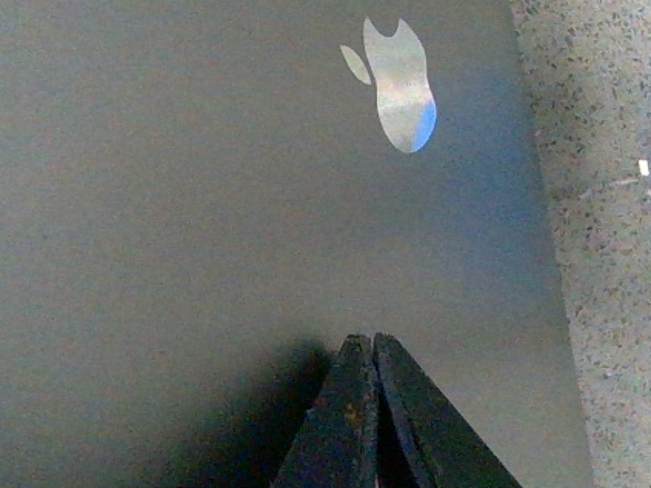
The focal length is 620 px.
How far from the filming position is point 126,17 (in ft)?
0.26

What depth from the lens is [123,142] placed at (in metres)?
0.08

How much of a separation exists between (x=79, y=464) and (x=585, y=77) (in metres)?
0.23

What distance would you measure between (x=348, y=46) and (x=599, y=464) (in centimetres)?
20.8

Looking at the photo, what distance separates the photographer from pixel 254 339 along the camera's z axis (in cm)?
9.3

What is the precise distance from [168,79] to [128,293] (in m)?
0.03

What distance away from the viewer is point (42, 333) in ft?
0.23

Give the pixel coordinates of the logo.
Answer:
(397, 88)

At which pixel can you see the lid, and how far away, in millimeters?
[119,150], 78 millimeters

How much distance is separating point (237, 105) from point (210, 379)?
0.04 meters

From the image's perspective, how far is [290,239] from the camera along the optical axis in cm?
9.9

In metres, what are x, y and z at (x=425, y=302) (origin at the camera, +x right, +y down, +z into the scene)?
(0.021, 0.012, 0.132)

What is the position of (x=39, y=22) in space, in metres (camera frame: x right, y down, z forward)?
(-0.034, -0.026, 0.071)

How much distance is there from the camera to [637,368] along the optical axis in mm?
252

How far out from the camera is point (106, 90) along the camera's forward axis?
7.7cm

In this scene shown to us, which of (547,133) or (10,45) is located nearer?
(10,45)

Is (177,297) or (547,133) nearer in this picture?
(177,297)

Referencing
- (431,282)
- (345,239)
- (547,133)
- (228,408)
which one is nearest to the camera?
(228,408)

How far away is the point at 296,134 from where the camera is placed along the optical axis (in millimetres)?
101
